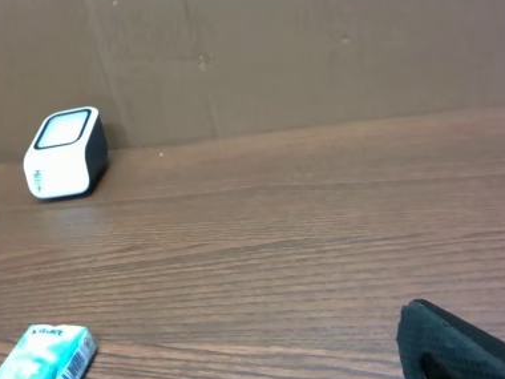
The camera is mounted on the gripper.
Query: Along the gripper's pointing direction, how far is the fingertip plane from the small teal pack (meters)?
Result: 0.13 m.
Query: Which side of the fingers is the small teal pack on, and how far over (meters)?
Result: 0.11 m left.
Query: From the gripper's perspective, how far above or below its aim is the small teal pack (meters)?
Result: 0.18 m down.
